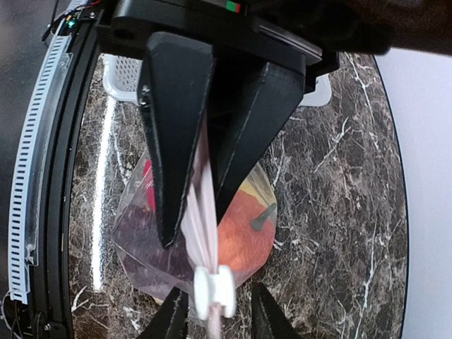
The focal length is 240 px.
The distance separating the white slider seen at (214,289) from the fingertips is 0.030 metres.
